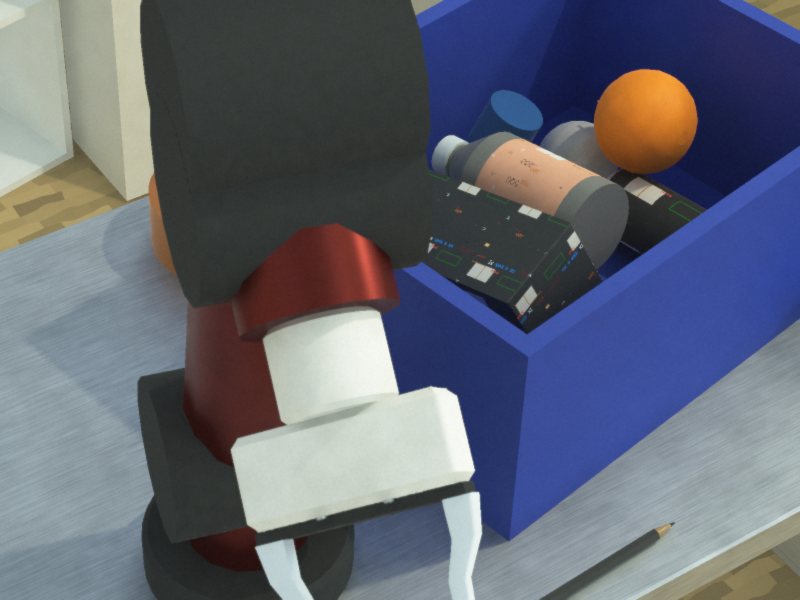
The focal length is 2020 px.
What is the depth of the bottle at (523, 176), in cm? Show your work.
Real size ≈ 12.6 cm
Edge pixels: (469, 143), (621, 236)
Size in pixels = √((621 - 469)² + (236 - 143)²) = 178 px
Distance from the camera = focal length × real size / size in pixels = 2020 × 12.6 / 178 = 143.0 cm
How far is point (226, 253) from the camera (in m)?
0.93
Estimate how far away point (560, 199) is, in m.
1.38
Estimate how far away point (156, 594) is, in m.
1.28
